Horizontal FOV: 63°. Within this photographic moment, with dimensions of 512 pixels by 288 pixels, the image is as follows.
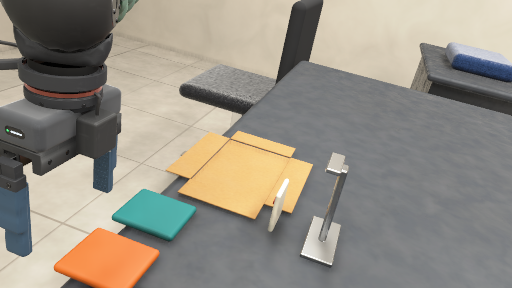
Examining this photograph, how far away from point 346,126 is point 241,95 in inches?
32.32

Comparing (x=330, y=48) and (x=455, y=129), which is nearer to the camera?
(x=455, y=129)

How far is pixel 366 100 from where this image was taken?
1385 mm

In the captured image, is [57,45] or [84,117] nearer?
[57,45]

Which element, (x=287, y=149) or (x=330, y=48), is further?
(x=330, y=48)

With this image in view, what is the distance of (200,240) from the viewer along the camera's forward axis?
0.62 meters

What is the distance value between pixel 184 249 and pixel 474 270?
18.23 inches

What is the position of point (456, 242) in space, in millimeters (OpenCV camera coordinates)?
(352, 173, 739)

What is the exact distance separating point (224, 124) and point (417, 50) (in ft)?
6.08

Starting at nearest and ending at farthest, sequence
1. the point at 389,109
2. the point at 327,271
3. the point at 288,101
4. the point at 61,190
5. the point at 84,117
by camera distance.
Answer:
the point at 84,117 → the point at 327,271 → the point at 288,101 → the point at 389,109 → the point at 61,190

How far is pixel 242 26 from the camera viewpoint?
3972 mm

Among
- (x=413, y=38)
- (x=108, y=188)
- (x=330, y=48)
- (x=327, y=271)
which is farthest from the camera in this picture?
(x=330, y=48)

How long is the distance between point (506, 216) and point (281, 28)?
3256mm

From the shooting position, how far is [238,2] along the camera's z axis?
389.8 centimetres

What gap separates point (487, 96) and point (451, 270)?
5.412ft

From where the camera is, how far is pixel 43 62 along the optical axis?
1.247ft

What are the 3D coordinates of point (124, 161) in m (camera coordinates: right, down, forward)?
(-0.702, 0.093, 2.247)

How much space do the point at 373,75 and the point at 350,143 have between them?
291.7 cm

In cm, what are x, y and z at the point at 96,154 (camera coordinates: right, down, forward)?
(-14.0, 0.9, 37.0)

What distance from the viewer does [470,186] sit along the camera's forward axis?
95.1 centimetres

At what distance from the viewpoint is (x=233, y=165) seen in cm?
82.6

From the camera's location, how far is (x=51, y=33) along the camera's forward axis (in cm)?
31.5

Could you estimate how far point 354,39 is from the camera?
370.8 cm
